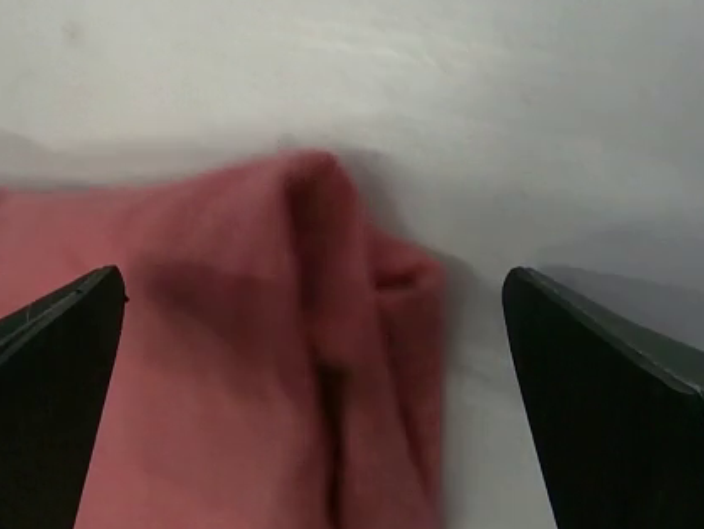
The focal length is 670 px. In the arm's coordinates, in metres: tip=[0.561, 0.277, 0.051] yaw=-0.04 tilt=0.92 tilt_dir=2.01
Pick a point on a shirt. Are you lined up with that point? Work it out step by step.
Shirt: pixel (221, 361)
Going straight down, the gripper lands at: (312, 284)
Error right in the image ≈ -0.018 m
Error up in the image ≈ -0.019 m
Image right, in the arm's axes = (cos(yaw), sin(yaw)) = (cos(-0.04), sin(-0.04)) = (0.999, -0.040)
Image up, in the arm's axes = (-sin(yaw), cos(yaw)) = (0.040, 0.999)
Move = error right × image right + error up × image up = -0.018 × (0.999, -0.040) + (-0.019) × (0.040, 0.999) = (-0.019, -0.018) m
Goal = tip + move = (0.561, 0.277) + (-0.019, -0.018) = (0.542, 0.259) m
Distance to move = √((-0.019)² + (-0.018)²) = 0.026 m
Lined up (within 0.02 m)? 0.026 ≥ 0.02, so no
